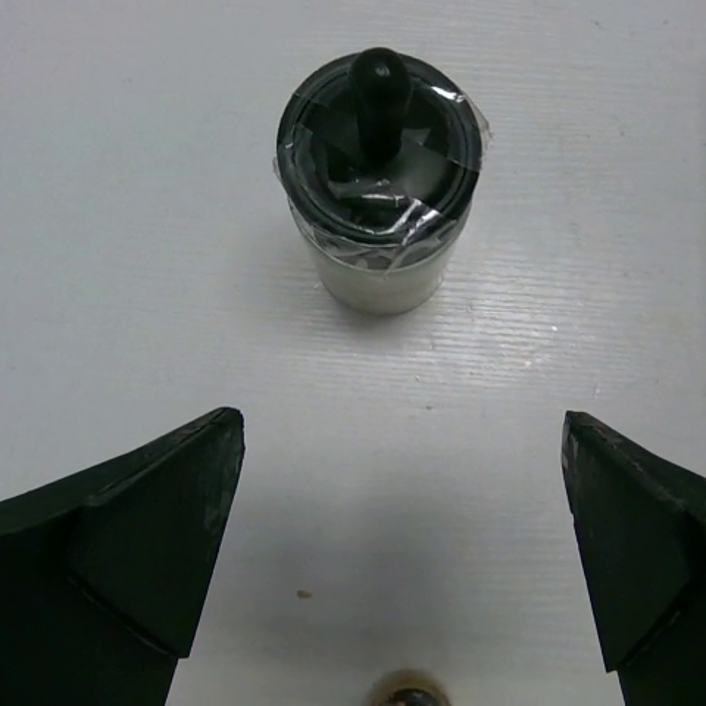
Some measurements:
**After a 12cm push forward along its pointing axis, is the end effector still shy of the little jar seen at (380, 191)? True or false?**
false

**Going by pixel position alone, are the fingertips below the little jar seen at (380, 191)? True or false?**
true

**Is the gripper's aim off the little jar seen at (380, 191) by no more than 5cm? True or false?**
true

